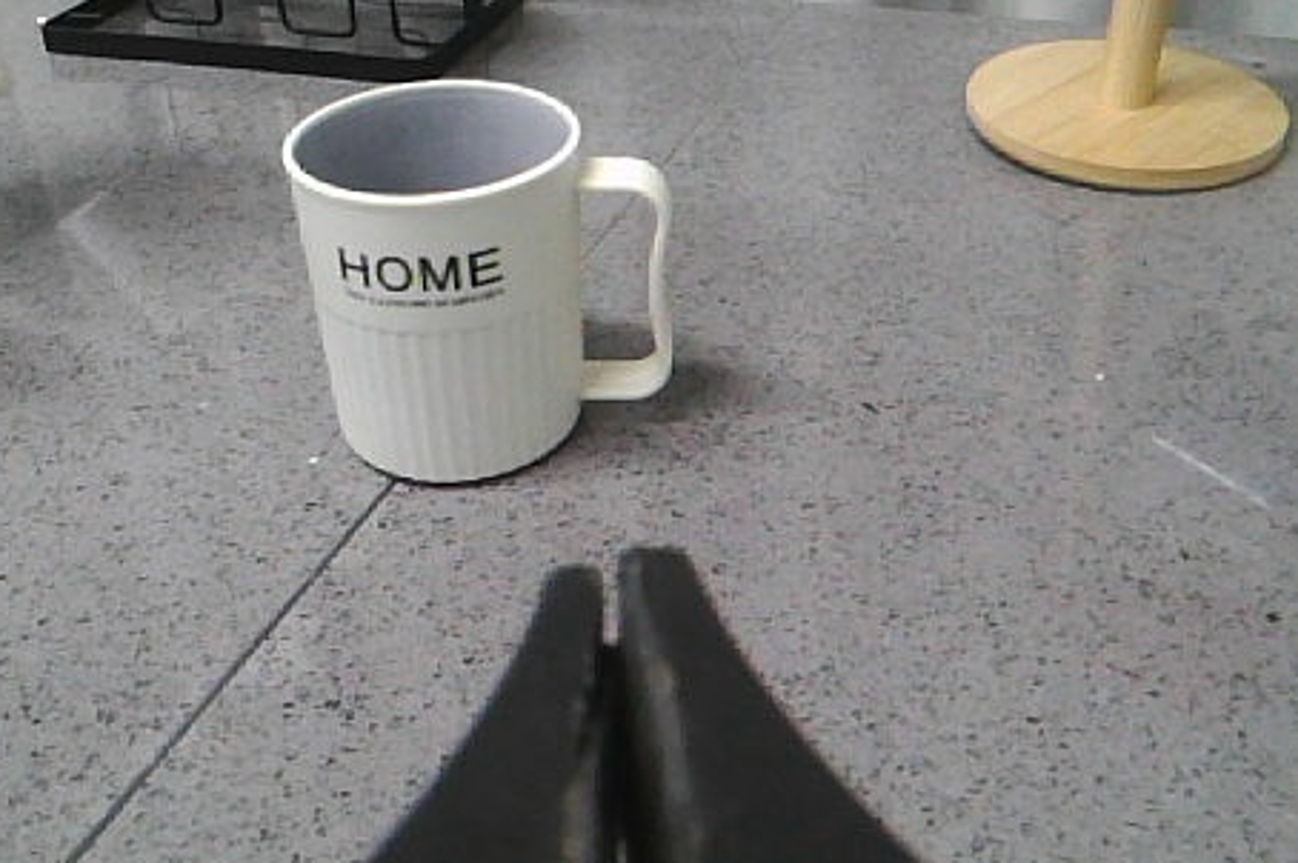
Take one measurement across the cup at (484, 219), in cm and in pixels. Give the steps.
True size ≈ 11.5 cm
Edge pixels: (456, 81), (534, 459)
Size in the image = √((534 - 456)² + (459 - 81)²) = 386 px
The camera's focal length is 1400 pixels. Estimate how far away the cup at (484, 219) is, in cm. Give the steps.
Depth = focal length · true size / size in the image = 1400 · 11.5 / 386 = 41.7 cm
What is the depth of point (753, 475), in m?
0.41
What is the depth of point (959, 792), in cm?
31.5
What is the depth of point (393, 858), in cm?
7.3
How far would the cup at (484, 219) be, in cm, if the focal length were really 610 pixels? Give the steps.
Depth = focal length · true size / size in the image = 610 · 11.5 / 386 = 18.2 cm
